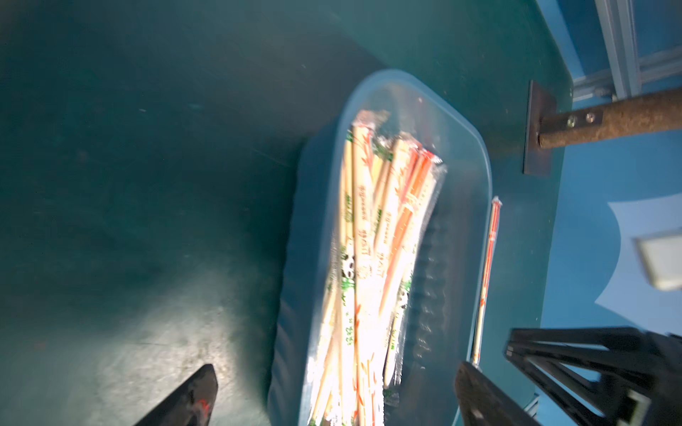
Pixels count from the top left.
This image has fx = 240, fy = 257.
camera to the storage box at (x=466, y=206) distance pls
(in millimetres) approx. 205 millimetres
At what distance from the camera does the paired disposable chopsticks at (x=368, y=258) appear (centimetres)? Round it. approx. 18 centimetres
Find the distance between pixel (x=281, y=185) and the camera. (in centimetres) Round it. approx. 16 centimetres
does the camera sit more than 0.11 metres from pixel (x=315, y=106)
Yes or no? yes
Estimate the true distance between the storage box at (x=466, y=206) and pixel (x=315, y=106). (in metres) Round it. approx. 0.15 metres
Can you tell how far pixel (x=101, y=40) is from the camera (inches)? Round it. approx. 4 inches
